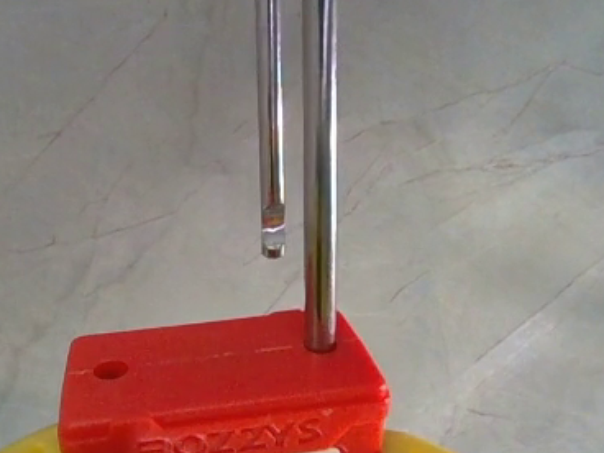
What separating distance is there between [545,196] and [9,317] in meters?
0.205

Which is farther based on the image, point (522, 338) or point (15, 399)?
point (522, 338)

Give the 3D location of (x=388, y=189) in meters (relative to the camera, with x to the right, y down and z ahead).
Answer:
(0.032, -0.014, 0.247)

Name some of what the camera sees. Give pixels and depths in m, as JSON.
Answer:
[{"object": "held padlock", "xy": [227, 442], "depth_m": 0.074}]

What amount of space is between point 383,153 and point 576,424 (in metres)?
0.124

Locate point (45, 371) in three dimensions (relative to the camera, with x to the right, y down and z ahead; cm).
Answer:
(-9.0, 5.1, 21.6)

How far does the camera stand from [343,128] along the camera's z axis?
0.806 feet

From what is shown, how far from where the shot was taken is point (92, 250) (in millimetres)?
224

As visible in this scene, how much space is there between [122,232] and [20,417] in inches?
2.90

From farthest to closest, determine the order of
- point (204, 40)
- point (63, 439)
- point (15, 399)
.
1. point (204, 40)
2. point (15, 399)
3. point (63, 439)

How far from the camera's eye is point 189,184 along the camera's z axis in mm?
233

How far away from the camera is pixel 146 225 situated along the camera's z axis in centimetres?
22.8

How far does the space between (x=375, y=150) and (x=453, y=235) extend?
0.143 ft

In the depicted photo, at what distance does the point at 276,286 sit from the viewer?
23.5 centimetres

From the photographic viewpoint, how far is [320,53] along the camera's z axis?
81 millimetres

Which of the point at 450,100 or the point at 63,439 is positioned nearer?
the point at 63,439

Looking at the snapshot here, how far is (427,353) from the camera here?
9.59 inches

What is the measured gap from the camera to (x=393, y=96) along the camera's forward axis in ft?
0.823
